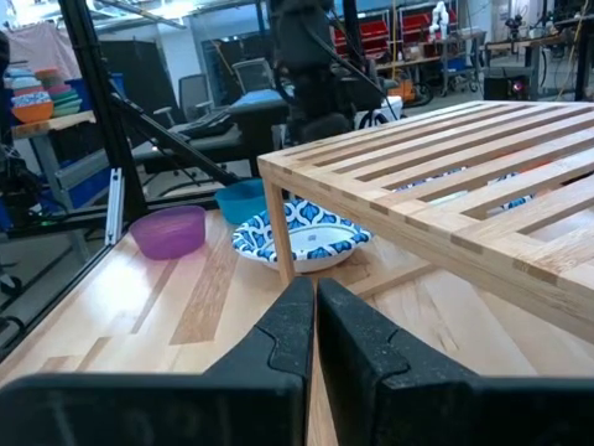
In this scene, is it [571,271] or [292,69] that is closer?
[571,271]

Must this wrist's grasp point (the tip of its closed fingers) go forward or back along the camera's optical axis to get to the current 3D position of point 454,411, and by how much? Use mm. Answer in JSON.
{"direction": "back", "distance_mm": 71}

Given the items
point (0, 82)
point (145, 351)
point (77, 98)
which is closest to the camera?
point (145, 351)

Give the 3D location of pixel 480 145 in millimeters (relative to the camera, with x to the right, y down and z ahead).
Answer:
(124, -52, 276)

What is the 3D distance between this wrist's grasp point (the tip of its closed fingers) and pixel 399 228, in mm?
93

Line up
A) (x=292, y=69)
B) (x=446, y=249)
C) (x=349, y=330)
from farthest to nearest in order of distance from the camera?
(x=292, y=69) > (x=446, y=249) > (x=349, y=330)

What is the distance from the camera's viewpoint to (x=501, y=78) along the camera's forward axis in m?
4.92

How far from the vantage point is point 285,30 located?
472mm

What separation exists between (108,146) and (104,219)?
0.472 ft

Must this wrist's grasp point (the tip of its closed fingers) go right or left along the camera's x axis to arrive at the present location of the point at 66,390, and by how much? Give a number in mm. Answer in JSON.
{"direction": "left", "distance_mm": 25}

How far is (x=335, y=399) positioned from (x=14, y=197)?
0.91 m

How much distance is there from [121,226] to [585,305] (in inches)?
28.72

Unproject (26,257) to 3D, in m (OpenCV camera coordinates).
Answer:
(-2.036, 0.255, 2.878)

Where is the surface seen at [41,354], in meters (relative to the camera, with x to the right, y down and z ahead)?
(-0.273, 0.141, 0.408)

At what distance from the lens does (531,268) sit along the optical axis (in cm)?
13.3

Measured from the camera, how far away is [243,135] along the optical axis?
1.10m

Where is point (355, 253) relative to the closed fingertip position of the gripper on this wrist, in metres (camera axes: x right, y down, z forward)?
(0.070, 0.020, 0.412)

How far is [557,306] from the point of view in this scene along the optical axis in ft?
0.43

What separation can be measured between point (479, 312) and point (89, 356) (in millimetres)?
387

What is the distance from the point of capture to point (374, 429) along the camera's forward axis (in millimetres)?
61

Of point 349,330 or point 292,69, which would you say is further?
point 292,69

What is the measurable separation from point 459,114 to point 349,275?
207 mm

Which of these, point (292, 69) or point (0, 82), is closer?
point (292, 69)

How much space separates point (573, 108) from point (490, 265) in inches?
10.39

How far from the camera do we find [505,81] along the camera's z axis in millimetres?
4910

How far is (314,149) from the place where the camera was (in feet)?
1.11

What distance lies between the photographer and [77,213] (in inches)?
31.98
